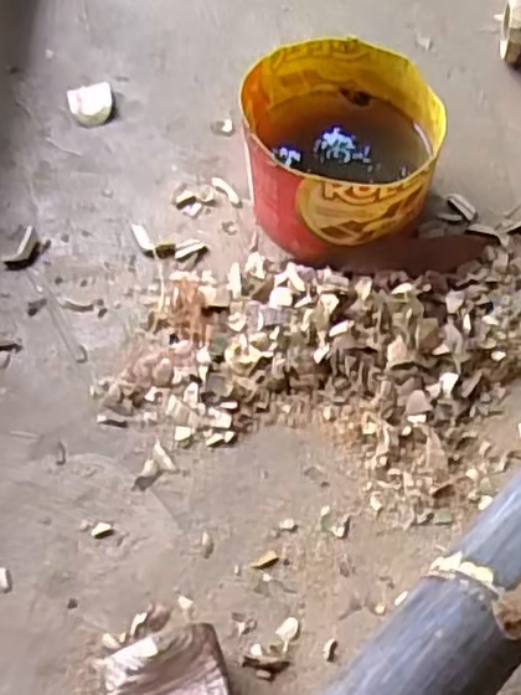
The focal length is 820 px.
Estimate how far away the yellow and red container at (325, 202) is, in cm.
64.3
